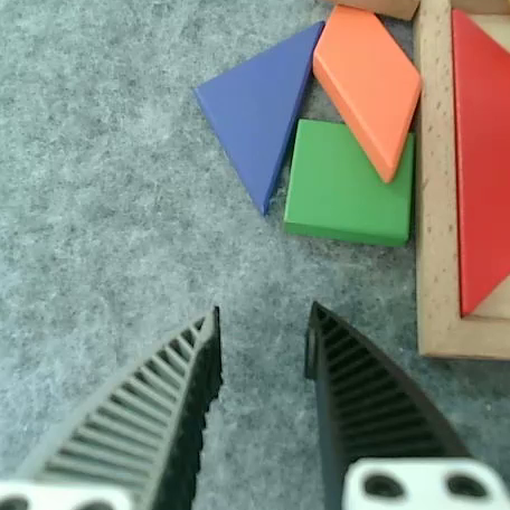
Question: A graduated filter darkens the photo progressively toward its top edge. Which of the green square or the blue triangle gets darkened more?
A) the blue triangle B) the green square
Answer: A)

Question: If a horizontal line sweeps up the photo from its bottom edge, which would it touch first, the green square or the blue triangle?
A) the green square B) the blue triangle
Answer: A)

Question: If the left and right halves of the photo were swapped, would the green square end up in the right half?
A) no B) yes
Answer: A)

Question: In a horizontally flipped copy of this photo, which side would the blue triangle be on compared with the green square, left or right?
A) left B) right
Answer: B)

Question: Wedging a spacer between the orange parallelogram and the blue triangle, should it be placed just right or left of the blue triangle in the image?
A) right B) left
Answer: A)

